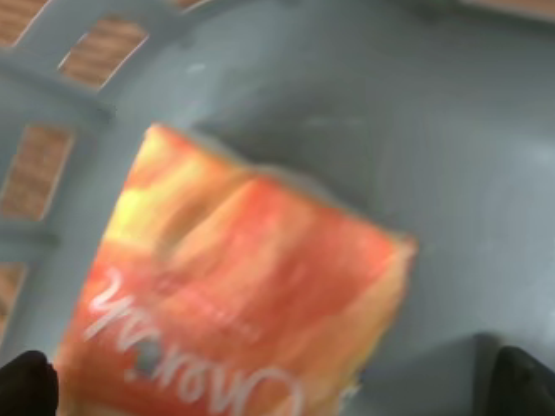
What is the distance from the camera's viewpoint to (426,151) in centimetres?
10.7

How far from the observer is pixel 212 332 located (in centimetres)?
9.0

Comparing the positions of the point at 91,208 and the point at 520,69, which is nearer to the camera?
the point at 520,69

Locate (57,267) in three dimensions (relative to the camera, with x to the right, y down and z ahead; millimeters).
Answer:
(-50, 13, 122)

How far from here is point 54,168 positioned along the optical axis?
0.111 metres

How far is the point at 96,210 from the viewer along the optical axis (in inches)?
4.77

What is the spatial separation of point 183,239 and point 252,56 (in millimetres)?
44

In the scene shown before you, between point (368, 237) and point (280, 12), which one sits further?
point (280, 12)

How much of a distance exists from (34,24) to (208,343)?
0.202ft

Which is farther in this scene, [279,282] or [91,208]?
[91,208]

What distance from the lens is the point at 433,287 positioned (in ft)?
0.348

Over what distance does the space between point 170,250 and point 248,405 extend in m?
0.028

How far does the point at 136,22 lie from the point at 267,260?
0.053 metres

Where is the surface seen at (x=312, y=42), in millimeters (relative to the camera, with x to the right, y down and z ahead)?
(7, -33, 109)

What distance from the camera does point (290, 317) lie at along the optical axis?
0.088 m

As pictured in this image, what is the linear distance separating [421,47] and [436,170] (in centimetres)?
2.3

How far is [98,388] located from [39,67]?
0.058 metres

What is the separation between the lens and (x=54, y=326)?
4.85 inches

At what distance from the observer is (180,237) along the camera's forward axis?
93 mm

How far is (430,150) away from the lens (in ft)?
0.350

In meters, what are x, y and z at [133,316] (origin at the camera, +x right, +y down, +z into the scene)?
(-0.025, 0.019, 0.094)
